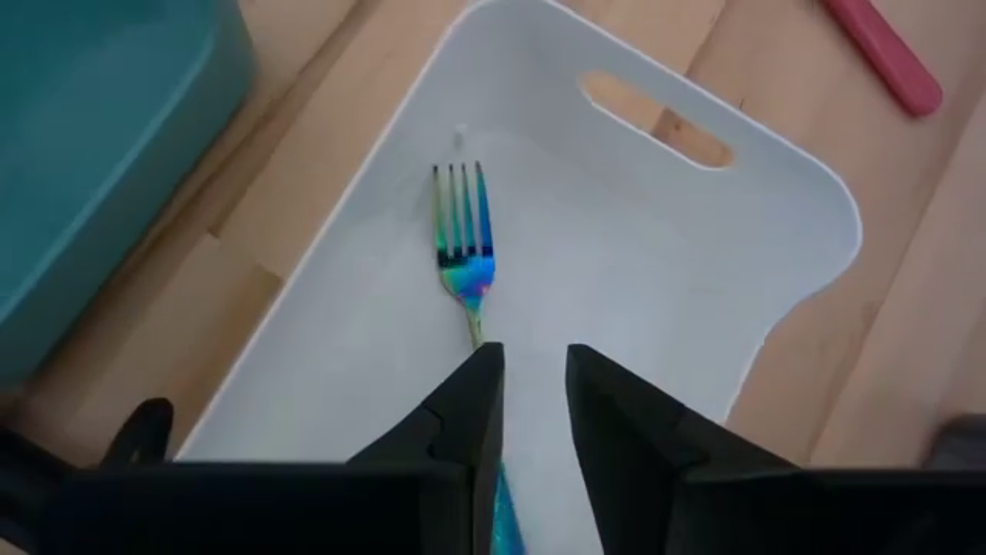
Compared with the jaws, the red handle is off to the right.
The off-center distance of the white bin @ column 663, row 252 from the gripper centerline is 67 mm right.
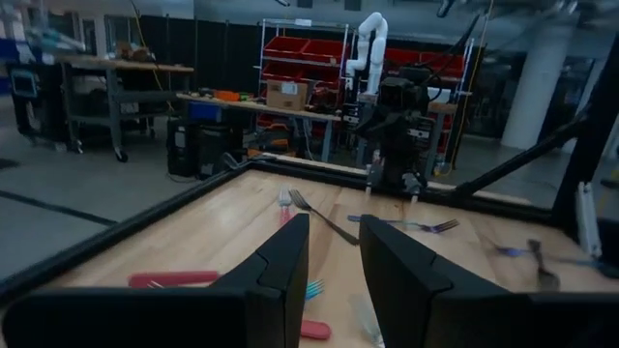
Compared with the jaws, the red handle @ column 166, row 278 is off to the left.
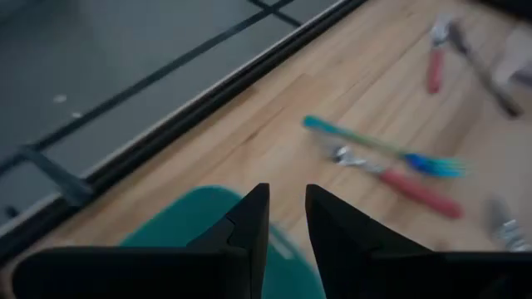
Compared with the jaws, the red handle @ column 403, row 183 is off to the right.
